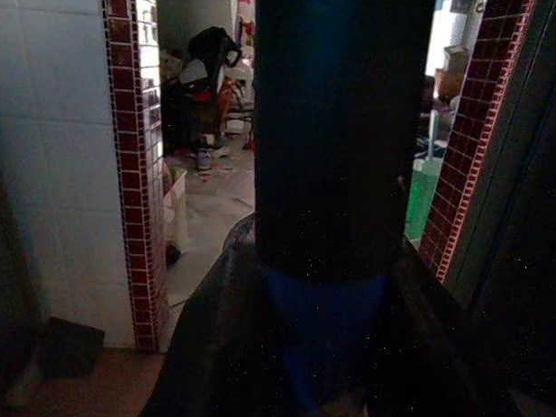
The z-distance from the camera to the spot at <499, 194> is 38 inches.
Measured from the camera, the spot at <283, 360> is 3 inches away.
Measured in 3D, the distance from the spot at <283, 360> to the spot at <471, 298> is 48 inches.
